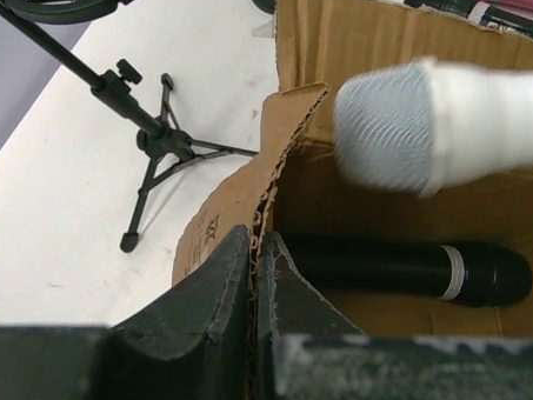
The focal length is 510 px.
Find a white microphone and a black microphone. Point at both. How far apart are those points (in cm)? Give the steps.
White microphone: pixel (441, 124), depth ~ 16.3 cm
Black microphone: pixel (477, 275), depth ~ 33.3 cm
Difference in the image plane ~ 11.3 cm
Depth difference = 33.3 - 16.3 = 17.0 cm
Straight-line distance = sqrt(difference in the image plane**2 + depth difference**2) = sqrt(11.3**2 + 17.0**2) = 20.4 cm
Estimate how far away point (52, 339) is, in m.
0.033
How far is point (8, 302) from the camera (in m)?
0.539
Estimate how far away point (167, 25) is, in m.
0.598
